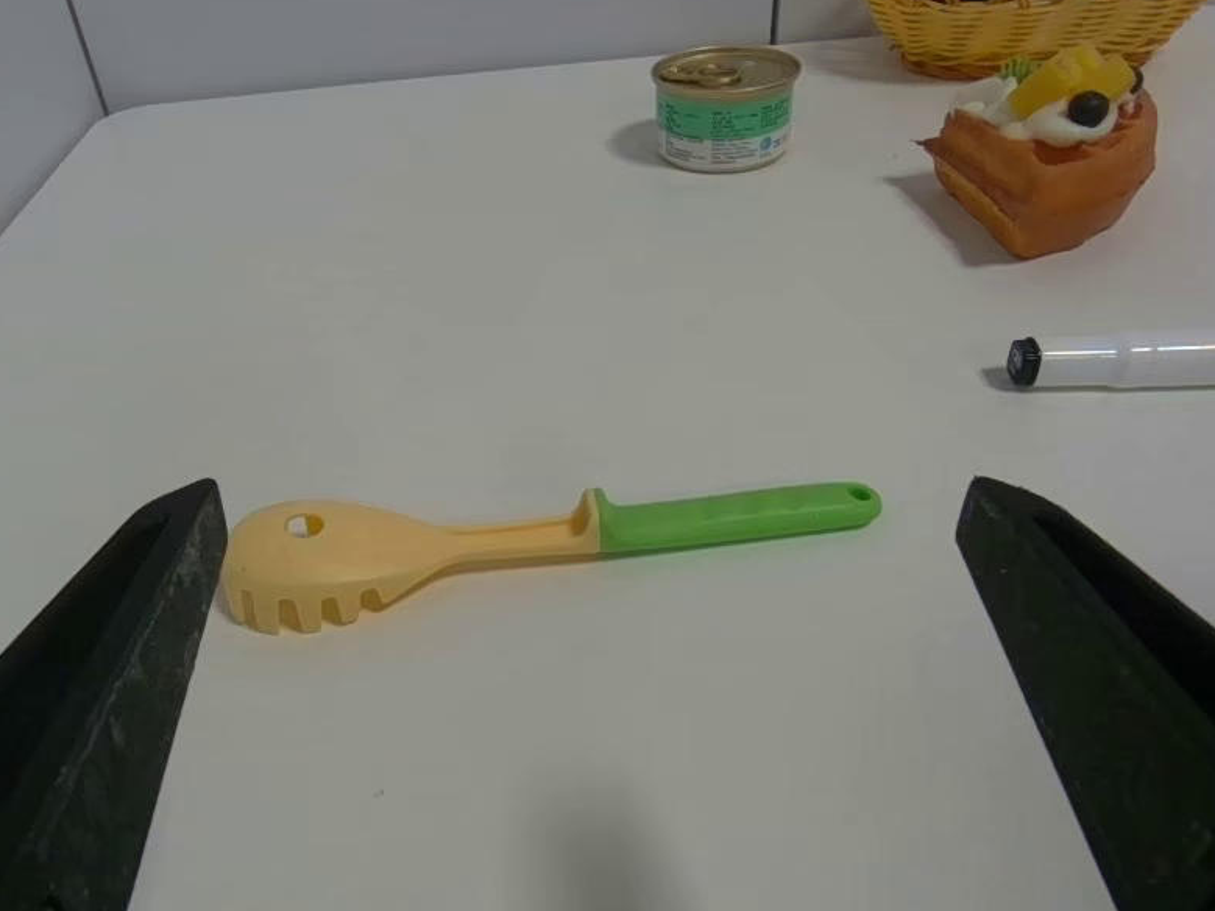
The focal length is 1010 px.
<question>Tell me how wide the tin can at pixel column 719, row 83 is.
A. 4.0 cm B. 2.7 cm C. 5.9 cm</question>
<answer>C</answer>
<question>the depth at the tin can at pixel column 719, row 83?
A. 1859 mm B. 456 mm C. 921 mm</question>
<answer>B</answer>
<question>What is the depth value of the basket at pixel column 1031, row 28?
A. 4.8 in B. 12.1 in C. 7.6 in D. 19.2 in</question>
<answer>D</answer>
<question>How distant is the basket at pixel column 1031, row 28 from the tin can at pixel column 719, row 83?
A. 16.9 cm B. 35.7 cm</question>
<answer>A</answer>
